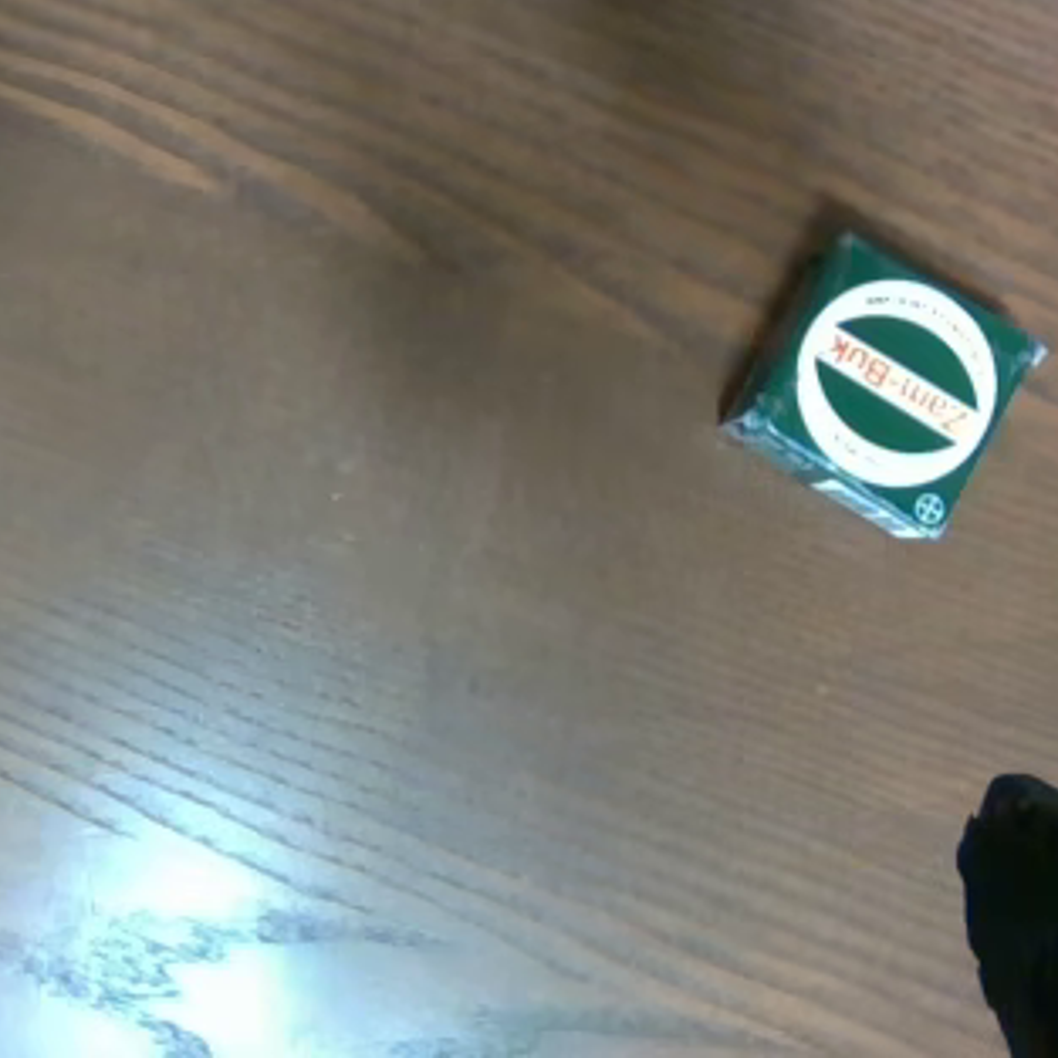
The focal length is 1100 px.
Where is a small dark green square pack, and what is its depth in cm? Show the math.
Position in the image: (897, 366)
Edge pixels: (825, 491), (942, 286)
Size in pixels = √((942 - 825)² + (491 - 286)²) = 236 px
Actual size ≈ 6.5 cm
Distance = focal length × actual size / size in pixels = 1100 × 6.5 / 236 = 30.3 cm
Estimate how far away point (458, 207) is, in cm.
32.5
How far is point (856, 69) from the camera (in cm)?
33.2
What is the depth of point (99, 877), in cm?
30.6
